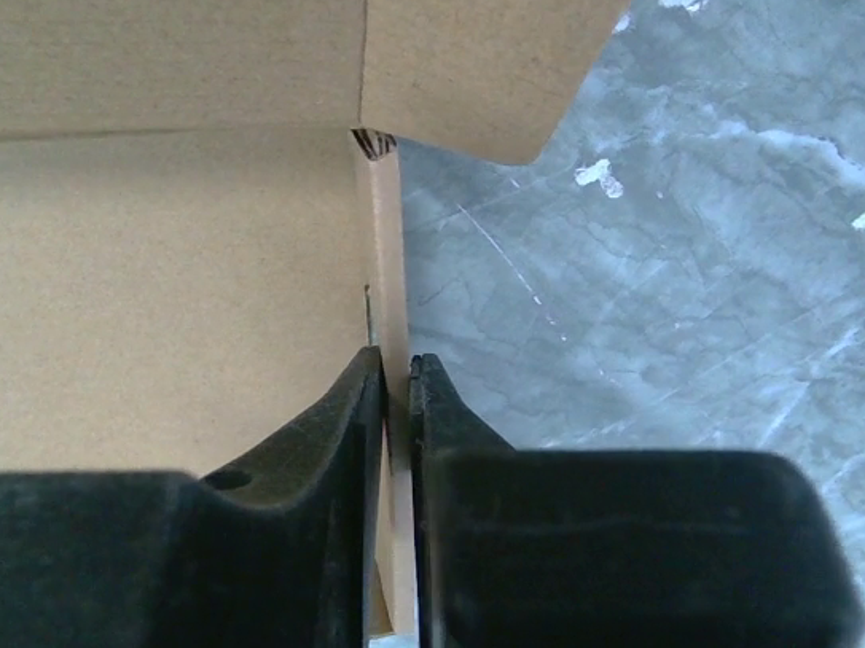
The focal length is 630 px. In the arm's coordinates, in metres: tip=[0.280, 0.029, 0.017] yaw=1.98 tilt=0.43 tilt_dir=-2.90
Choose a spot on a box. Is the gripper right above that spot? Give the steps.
Box: pixel (153, 226)
Spot straight below the gripper: (410, 334)
Error right in the picture ≈ -0.057 m
Error up in the picture ≈ 0.031 m
Picture right, in the arm's axes = (cos(yaw), sin(yaw)) = (cos(1.98), sin(1.98)) = (-0.398, 0.917)
Picture up, in the arm's axes = (-sin(yaw), cos(yaw)) = (-0.917, -0.398)
Move = error right × picture right + error up × picture up = -0.057 × (-0.398, 0.917) + 0.031 × (-0.917, -0.398) = (-0.006, -0.065) m
Goal = tip + move = (0.280, 0.029) + (-0.006, -0.065) = (0.274, -0.036) m
Length of the move = √((-0.006)² + (-0.065)²) = 0.065 m
Lined up (within 0.02 m)? 0.065 ≥ 0.02, so no
